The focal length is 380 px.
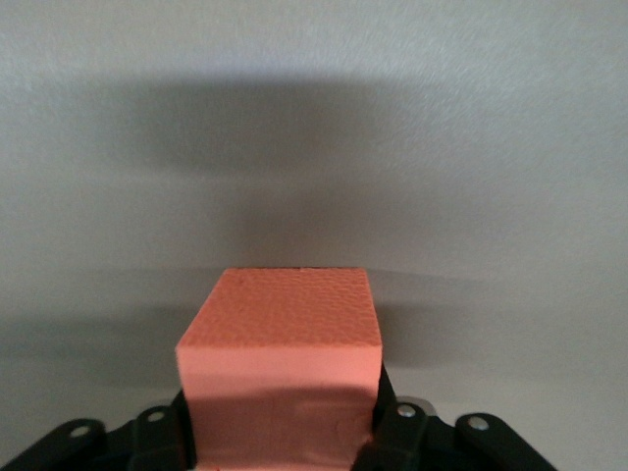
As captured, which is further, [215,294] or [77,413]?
[77,413]

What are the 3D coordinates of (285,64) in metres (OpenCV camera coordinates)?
(-0.011, -0.060, 0.131)

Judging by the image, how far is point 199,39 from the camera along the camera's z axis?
0.129m

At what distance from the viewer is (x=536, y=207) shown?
143 millimetres

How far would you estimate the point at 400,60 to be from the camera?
0.423 ft

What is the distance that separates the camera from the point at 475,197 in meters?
0.143

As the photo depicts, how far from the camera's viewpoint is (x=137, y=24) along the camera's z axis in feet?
0.422

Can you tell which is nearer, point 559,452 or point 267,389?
point 267,389

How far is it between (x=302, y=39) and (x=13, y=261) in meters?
0.151

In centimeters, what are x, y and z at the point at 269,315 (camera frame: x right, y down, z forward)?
(-1.6, 2.6, 12.7)

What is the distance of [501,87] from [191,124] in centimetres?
11.1

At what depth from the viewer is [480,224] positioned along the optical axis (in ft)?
0.480

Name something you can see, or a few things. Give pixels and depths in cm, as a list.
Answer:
- orange block (281, 378): 11.5 cm

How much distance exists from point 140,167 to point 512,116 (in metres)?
0.138

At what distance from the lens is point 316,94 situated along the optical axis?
0.438ft

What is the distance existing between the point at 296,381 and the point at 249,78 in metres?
0.103

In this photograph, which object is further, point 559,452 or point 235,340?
point 559,452

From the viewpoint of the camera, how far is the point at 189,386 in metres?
0.115
